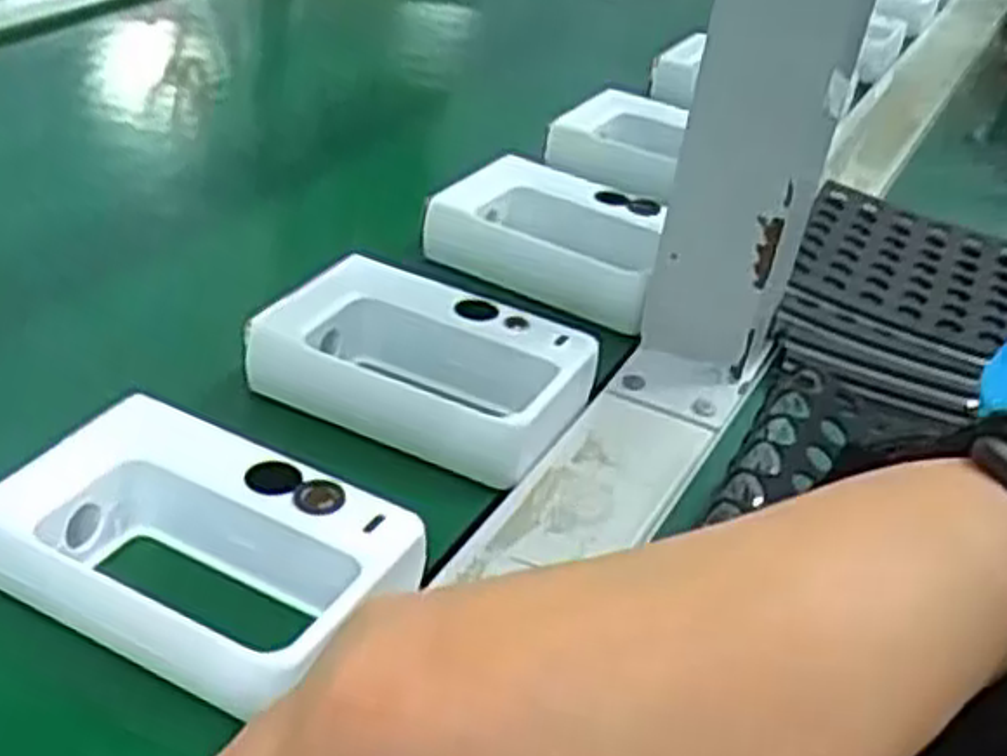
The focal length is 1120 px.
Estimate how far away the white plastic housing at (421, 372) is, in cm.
35.6
